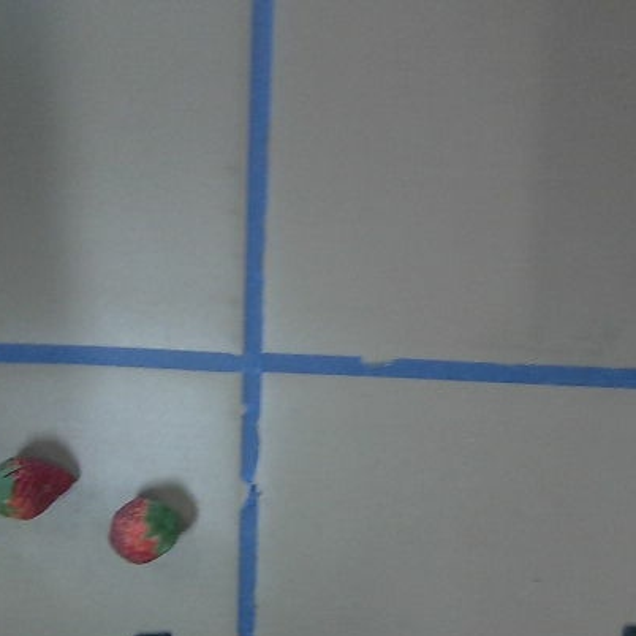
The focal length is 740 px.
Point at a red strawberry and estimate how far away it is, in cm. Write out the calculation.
Position in the image: (24, 486)
Edge pixels: (5, 461), (48, 507)
Apparent span = √((48 - 5)² + (507 - 461)²) = 63 px
True span ≈ 3.0 cm
Depth = focal length · true span / apparent span = 740 · 3.0 / 63 = 35.2 cm
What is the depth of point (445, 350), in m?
0.354
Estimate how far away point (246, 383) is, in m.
0.363
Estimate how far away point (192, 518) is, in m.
0.381
